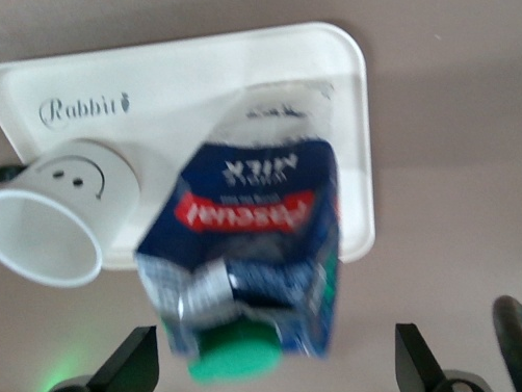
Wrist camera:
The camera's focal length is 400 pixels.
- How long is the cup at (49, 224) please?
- 116 mm
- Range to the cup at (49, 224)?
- 330 mm
